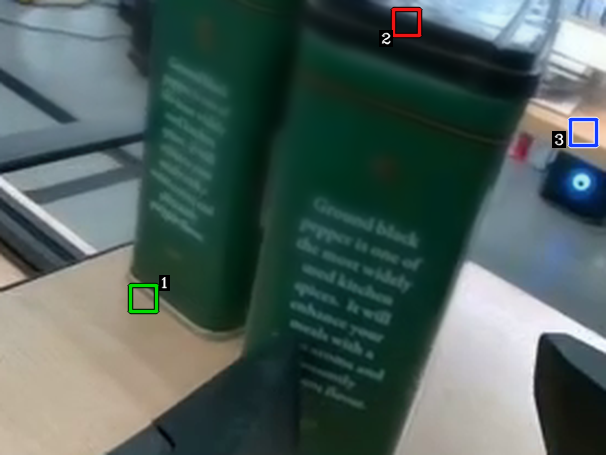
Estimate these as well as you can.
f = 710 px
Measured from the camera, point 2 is 9.4 cm away.
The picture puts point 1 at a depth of 16.0 cm.
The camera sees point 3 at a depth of 83.0 cm.
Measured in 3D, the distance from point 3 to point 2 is 80.8 cm.
